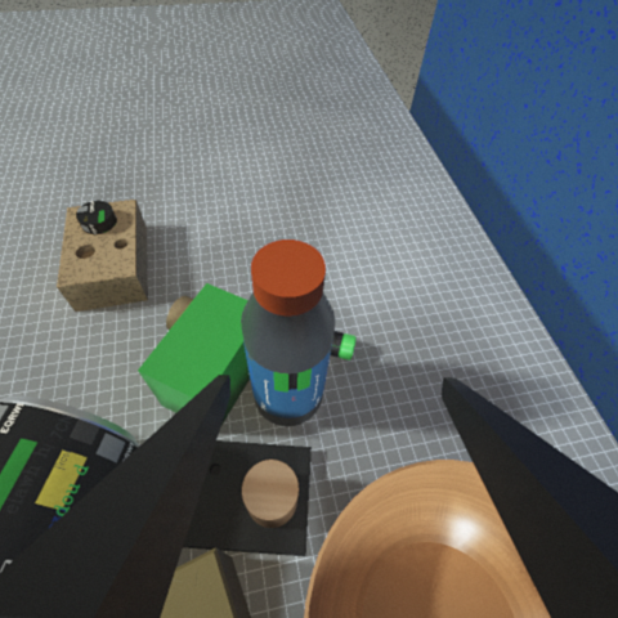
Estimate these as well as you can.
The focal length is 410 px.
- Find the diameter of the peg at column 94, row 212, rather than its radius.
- 1.0 inches
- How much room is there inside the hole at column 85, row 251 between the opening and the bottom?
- 0.3 inches
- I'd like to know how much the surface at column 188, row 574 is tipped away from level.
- 1°
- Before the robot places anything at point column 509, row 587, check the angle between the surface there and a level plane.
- 35°
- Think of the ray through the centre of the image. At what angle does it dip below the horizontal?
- 55°
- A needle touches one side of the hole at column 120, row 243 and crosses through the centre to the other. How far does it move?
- 0.4 inches
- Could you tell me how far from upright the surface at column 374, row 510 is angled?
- 33°
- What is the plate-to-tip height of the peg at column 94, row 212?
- 0.4 inches
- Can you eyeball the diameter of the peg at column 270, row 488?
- 1.1 inches
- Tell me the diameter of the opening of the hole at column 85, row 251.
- 0.5 inches
